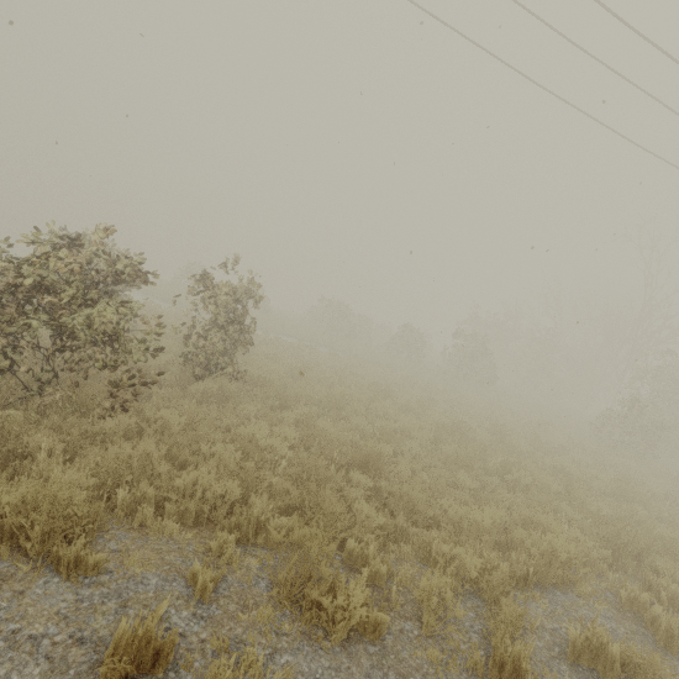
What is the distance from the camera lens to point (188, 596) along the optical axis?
3.57 meters

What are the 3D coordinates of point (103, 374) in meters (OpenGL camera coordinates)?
(-4.75, -0.72, -8.18)

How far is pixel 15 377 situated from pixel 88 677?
555 centimetres

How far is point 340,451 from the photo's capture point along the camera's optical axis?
756cm

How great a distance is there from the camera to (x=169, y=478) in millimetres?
5369

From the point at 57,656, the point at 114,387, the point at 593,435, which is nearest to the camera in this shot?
the point at 57,656

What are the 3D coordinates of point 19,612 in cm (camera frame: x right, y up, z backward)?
(-237, -203, -303)

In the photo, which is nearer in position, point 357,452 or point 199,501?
point 199,501

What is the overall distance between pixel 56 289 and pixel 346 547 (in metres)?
5.77

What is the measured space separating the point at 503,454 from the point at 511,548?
4.63 meters

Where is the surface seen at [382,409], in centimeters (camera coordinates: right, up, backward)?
(126, -205, -1144)

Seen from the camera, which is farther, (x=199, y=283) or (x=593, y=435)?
(x=593, y=435)

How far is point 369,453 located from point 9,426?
5.12m

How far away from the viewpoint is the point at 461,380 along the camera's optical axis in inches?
942

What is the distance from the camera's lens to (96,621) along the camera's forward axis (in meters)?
3.12

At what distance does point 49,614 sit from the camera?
3.09 m

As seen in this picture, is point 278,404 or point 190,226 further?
point 190,226

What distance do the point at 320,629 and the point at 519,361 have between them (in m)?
30.1

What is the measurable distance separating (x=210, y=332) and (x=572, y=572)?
779 cm

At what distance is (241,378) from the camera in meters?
9.43

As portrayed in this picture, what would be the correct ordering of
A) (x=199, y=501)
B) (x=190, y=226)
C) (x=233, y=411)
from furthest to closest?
1. (x=190, y=226)
2. (x=233, y=411)
3. (x=199, y=501)

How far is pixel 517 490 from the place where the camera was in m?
7.91
